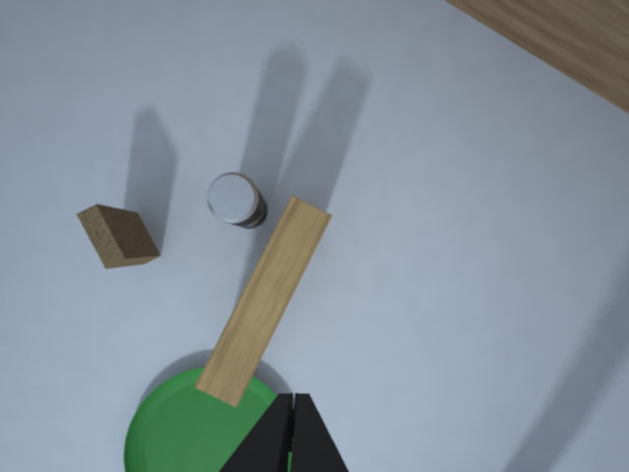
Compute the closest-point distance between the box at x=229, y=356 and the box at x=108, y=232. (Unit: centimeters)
13.3 centimetres
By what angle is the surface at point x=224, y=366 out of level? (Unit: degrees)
0 degrees
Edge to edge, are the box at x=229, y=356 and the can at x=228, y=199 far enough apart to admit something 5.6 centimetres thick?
no
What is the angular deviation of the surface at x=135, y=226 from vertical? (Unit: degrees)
0 degrees
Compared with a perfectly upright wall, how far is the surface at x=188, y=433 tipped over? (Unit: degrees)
90 degrees
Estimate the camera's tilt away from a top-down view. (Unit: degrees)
4 degrees
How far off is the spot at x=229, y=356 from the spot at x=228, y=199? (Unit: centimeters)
15.8 centimetres
